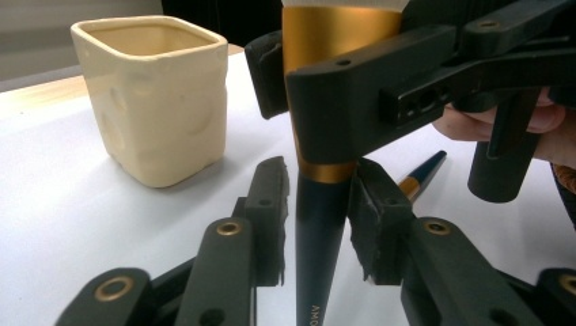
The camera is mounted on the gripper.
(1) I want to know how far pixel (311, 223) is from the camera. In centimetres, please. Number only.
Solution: 9.1
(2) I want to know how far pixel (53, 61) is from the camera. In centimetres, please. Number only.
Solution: 120.5
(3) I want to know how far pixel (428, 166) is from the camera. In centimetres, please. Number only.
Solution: 29.6
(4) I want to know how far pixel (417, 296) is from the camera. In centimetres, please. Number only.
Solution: 6.0
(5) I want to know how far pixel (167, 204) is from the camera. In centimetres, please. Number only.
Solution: 22.6
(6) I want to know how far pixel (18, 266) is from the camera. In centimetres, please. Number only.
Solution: 17.3
